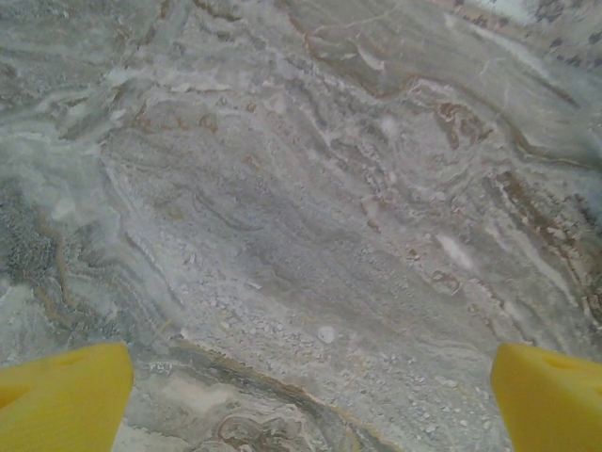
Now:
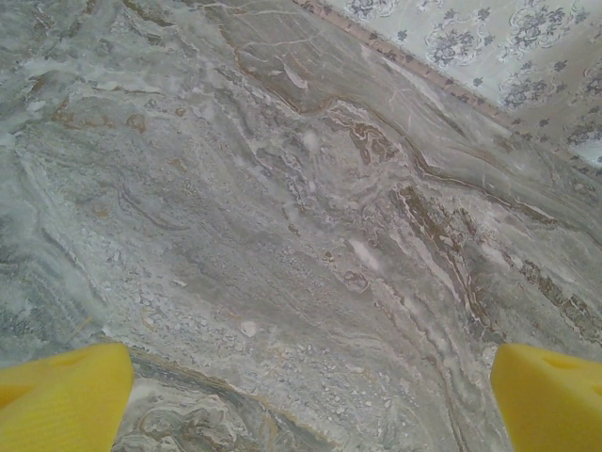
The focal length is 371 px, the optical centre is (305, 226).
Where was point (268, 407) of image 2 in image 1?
[349, 420]
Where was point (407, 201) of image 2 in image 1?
[506, 189]
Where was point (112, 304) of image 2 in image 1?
[189, 307]
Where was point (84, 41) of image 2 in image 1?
[158, 47]
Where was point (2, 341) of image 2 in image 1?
[93, 342]
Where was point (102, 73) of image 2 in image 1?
[175, 76]
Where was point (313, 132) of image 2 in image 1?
[392, 117]
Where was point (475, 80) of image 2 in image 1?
[591, 37]
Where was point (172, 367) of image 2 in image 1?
[248, 373]
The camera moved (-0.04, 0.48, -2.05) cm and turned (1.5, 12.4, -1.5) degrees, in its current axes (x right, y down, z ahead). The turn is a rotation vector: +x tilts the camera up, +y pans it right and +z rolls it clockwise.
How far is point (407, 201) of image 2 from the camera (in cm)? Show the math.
In image 1: (506, 189)
Lens distortion: small
Corrected for the turn = (506, 189) rotated by (-1.5, -12.4, 1.5) degrees = (412, 205)
Shift in x = 412 - 407 = 5 px, too small to triangulate
Depth ≈ 34.8 cm
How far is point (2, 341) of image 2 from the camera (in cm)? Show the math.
In image 1: (93, 342)
Lens distortion: small
Corrected for the turn = (93, 342) rotated by (-1.5, -12.4, 1.5) degrees = (-38, 366)
Shift in x = -38 - 2 = -40 px
Pixels from centre = -38 - 305 = -343 px
Depth = (focal length · move right - pixels from centre · move ahead) / shift = (371 · (-0.04) - (-343) · (-2.05)) / (-40) = (-14.84 - 703.15) / (-40) = -717.99 / (-40) = 17.9 cm
